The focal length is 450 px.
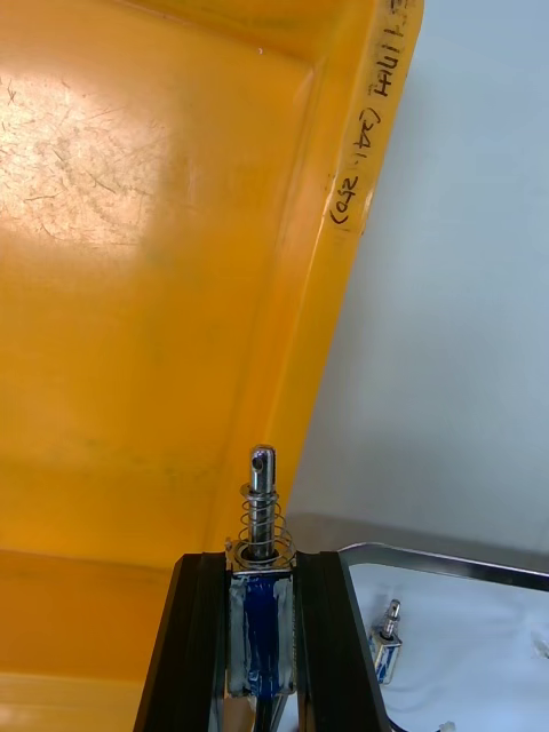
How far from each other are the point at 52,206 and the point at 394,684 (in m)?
0.345

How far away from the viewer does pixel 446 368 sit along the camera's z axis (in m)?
0.245

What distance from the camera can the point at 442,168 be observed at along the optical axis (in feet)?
0.724

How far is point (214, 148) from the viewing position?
205 millimetres

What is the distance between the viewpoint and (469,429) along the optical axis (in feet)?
0.837

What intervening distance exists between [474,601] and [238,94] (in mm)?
319

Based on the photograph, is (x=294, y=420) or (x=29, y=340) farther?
(x=29, y=340)

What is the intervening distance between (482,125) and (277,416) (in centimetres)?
17.7

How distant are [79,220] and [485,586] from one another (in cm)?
31.4

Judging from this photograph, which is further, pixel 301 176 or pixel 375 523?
pixel 375 523

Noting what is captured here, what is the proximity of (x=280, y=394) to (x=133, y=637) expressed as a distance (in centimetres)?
14.1

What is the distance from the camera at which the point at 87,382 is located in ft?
0.728

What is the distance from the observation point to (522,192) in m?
0.228

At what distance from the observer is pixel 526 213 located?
0.757ft

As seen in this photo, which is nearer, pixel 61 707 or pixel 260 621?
pixel 260 621

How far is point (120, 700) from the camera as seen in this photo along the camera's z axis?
18.8 cm

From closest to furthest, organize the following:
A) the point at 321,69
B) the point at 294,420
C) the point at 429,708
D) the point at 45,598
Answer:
the point at 294,420, the point at 321,69, the point at 45,598, the point at 429,708

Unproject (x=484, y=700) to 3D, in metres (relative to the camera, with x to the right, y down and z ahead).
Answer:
(0.149, 0.234, 0.301)

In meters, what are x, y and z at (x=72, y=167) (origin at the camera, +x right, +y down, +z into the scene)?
(-0.085, -0.084, 0.200)

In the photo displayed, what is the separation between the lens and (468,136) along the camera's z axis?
0.218 metres

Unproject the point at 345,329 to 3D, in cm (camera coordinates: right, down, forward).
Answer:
(4.3, -1.3, 23.3)

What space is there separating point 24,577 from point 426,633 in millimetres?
240

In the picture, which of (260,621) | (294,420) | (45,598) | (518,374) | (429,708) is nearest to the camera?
(260,621)
